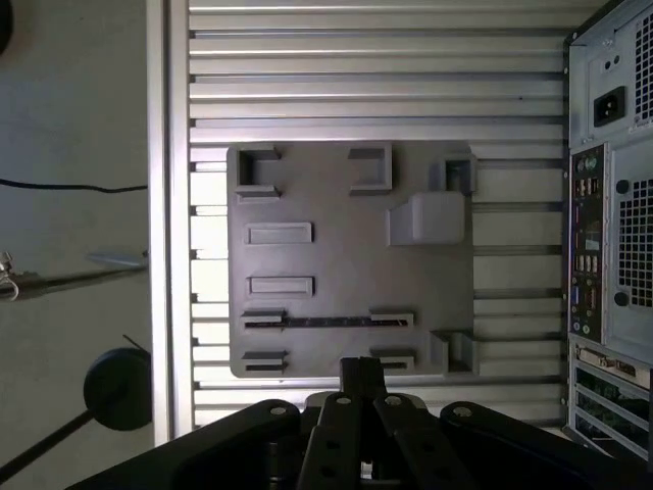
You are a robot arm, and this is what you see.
The grey fixture plate at (x=347, y=264) is at a depth of 35.5cm.
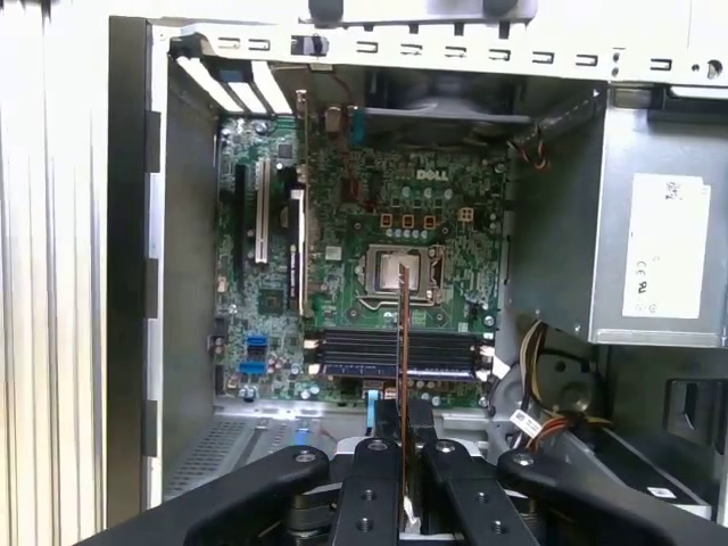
The sockets at (x=353, y=353) is at a depth of 38.8cm.
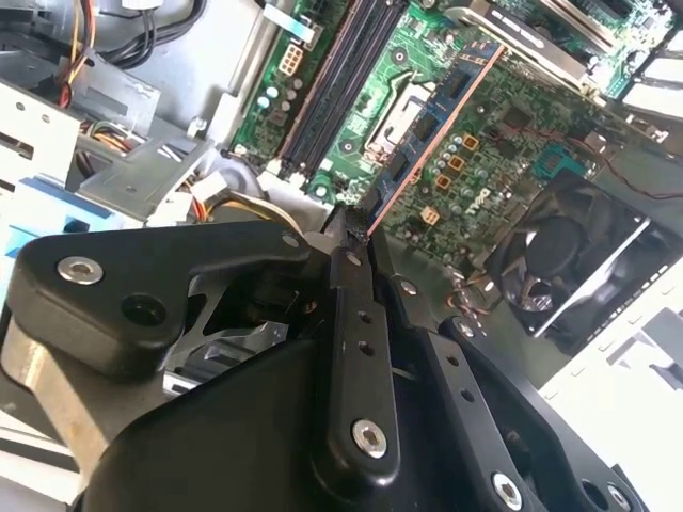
The black fan at (x=567, y=257) is at a depth of 25.8cm.
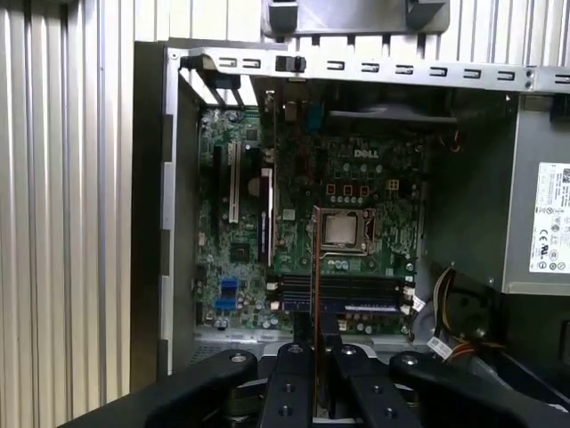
The surface at (x=69, y=310) is at a depth of 40.9cm.
